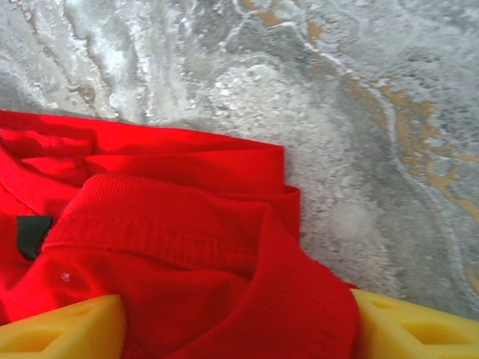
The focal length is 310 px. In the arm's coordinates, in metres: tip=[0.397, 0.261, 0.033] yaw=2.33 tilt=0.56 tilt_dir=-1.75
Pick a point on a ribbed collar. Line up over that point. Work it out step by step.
Ribbed collar: at (289, 299)
Where the gripper would land: (230, 306)
Error right in the image ~ 0.020 m
Error up in the image ~ 0.010 m
Image right, in the arm's axes = (cos(yaw), sin(yaw)) = (cos(2.33), sin(2.33)) = (-0.688, 0.725)
Image up, in the arm's axes = (-sin(yaw), cos(yaw)) = (-0.725, -0.688)
Move = error right * image right + error up * image up = 0.020 * (-0.688, 0.725) + 0.010 * (-0.725, -0.688) = (-0.021, 0.008) m
Target = tip + move = (0.397, 0.261) + (-0.021, 0.008) = (0.376, 0.269) m
Length of the move = sqrt((-0.021)**2 + 0.008**2) = 0.022 m
Lined up to begin with (within 0.02 m)? 0.022 >= 0.02, so no
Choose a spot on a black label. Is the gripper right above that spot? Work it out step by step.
Black label: at (32, 234)
Where the gripper would land: (230, 306)
Error right in the image ~ -0.066 m
Error up in the image ~ 0.022 m
Image right, in the arm's axes = (cos(yaw), sin(yaw)) = (cos(2.33), sin(2.33)) = (-0.688, 0.725)
Image up, in the arm's axes = (-sin(yaw), cos(yaw)) = (-0.725, -0.688)
Move = error right * image right + error up * image up = -0.066 * (-0.688, 0.725) + 0.022 * (-0.725, -0.688) = (0.029, -0.063) m
Target = tip + move = (0.397, 0.261) + (0.029, -0.063) = (0.426, 0.198) m
Length of the move = sqrt(0.029**2 + (-0.063)**2) = 0.069 m
Lined up (within 0.02 m)? 0.069 >= 0.02, so no
